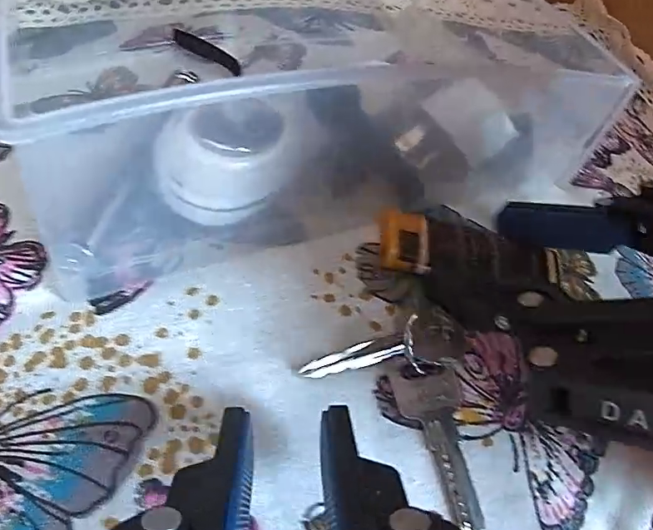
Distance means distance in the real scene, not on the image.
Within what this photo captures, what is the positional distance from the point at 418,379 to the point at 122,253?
0.099m

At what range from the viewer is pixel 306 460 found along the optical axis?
0.135m

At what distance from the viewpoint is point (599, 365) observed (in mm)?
112

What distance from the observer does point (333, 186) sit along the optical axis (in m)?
0.165

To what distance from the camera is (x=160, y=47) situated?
0.796 feet

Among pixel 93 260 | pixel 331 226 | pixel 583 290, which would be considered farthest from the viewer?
pixel 583 290

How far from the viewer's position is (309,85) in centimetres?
11.9

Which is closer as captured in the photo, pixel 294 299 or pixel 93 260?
pixel 93 260

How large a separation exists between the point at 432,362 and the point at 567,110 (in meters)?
0.124

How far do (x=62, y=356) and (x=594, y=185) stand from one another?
0.897 feet

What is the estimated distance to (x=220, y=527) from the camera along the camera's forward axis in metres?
0.074

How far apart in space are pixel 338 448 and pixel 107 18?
26.5cm

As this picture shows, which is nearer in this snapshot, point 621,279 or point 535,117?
point 535,117

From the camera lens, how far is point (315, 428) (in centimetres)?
14.1

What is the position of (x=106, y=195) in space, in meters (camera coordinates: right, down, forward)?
(-0.054, -0.018, 0.118)

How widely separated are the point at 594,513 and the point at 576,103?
6.35 inches

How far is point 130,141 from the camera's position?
107 mm

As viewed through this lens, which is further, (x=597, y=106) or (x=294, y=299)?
(x=597, y=106)

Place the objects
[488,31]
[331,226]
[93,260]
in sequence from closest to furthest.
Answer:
[93,260]
[331,226]
[488,31]

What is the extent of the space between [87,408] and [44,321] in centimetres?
3.2

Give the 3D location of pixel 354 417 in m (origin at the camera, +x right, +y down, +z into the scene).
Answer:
(0.009, 0.045, 0.147)

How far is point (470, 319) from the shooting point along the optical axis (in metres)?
0.165

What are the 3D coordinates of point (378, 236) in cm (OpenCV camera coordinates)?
(1.9, -1.1, 18.9)
